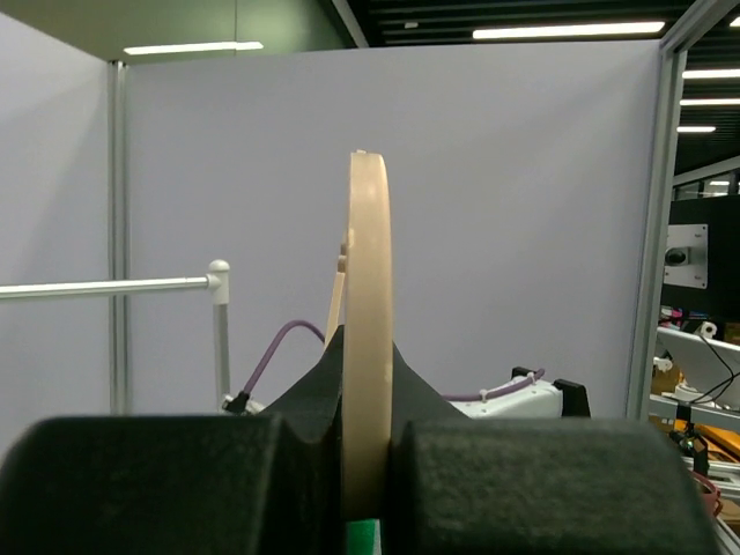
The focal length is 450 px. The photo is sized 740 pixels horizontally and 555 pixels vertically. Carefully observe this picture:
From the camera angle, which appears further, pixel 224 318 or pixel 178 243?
pixel 178 243

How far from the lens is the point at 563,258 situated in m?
0.785

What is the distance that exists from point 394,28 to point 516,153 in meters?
2.979

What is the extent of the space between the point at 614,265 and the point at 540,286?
0.126 meters

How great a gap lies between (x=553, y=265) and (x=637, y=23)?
10.191ft

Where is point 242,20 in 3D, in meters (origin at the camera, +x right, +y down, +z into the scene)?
(-0.650, -1.313, 2.241)

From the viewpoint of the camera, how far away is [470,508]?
31mm

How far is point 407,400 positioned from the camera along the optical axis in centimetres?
8.7

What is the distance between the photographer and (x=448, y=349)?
0.836 m

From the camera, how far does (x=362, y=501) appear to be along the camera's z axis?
73 mm

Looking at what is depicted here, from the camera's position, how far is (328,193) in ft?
2.827

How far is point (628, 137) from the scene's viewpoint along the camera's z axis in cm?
75.2

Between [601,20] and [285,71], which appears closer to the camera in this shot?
[285,71]

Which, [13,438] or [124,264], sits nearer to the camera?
[13,438]

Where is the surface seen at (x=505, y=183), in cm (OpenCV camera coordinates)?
(23.8, -17.5, 79.7)

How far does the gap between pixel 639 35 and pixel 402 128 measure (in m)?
3.074

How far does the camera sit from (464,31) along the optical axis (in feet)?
10.408
